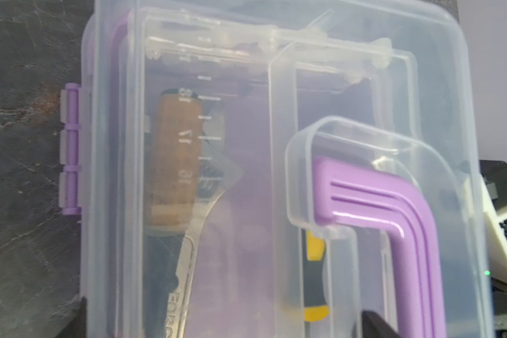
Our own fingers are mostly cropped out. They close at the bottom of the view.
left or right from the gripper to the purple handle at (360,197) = Right
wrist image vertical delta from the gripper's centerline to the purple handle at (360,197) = Up by 31 millimeters
